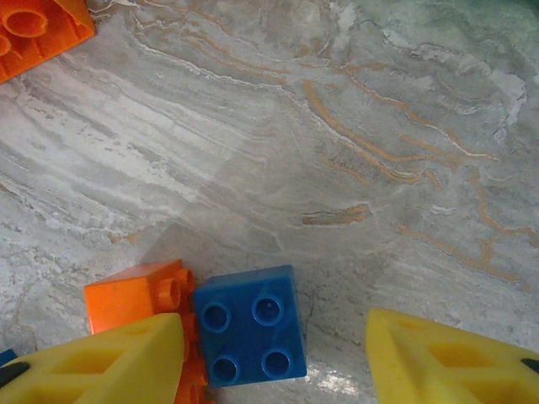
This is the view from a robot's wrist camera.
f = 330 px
<question>How far is the blue lego at <251, 337> laterally from where the fingertips are?</question>
<answer>left: 0.007 meters</answer>
<question>to point at the orange brick at <143, 290> how must the gripper move in left right and up down</question>
<answer>left: 0.037 meters, up: 0.009 meters</answer>
<question>How far off is the orange brick at <143, 290> from whoever took this picture?</question>
<answer>0.093 meters</answer>
